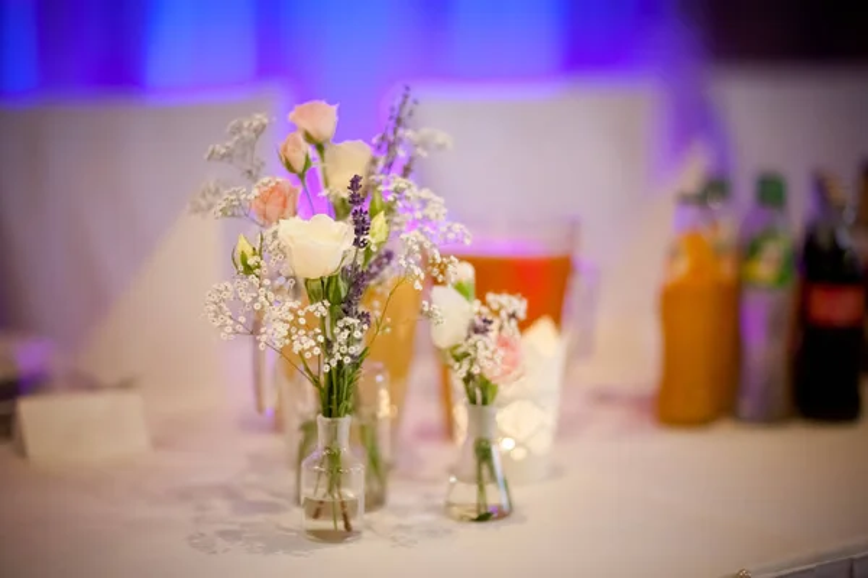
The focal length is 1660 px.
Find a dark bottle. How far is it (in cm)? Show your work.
Location: (829, 314)
Edge pixels: (829, 178), (829, 421)
Size in pixels = 421 - 178 = 243 px
Physical size ~ 21.3 cm
Depth = focal length * physical size / size in pixels = 1660 * 21.3 / 243 = 145.5 cm
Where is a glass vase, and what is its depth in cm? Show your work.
Location: (373, 432)
Edge pixels: (373, 361), (375, 509)
Size in pixels = sqrt((375 - 373)**2 + (509 - 361)**2) = 148 px
Physical size ~ 10.9 cm
Depth = focal length * physical size / size in pixels = 1660 * 10.9 / 148 = 122.3 cm
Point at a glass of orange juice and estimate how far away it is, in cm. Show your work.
Location: (521, 269)
Edge pixels: (444, 419), (551, 220)
Size in pixels = sqrt((551 - 444)**2 + (419 - 220)**2) = 226 px
Physical size ~ 18.7 cm
Depth = focal length * physical size / size in pixels = 1660 * 18.7 / 226 = 137.4 cm
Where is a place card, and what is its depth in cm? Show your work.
Location: (81, 426)
Edge pixels: (16, 428), (145, 424)
Size in pixels = sqrt((145 - 16)**2 + (428 - 424)**2) = 129 px
Physical size ~ 10.3 cm
Depth = focal length * physical size / size in pixels = 1660 * 10.3 / 129 = 132.5 cm
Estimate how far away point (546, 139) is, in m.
1.655
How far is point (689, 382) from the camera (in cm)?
145.8
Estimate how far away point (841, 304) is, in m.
1.439
